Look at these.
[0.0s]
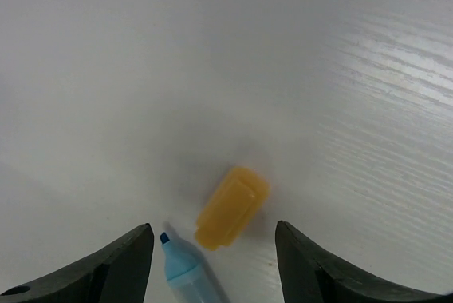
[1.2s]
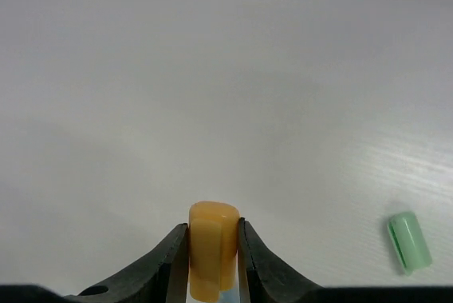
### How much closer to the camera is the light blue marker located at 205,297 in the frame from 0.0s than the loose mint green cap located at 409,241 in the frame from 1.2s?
0.036m

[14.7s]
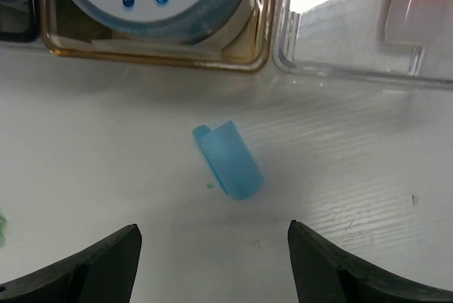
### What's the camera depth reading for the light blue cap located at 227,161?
0.162m

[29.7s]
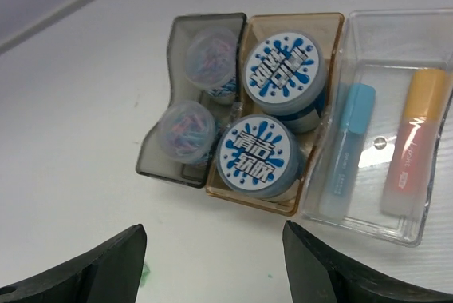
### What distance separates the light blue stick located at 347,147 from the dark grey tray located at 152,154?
0.175m

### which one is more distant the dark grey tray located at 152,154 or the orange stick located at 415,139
The dark grey tray

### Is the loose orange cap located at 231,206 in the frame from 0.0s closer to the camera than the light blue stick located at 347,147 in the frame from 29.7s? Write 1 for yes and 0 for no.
1

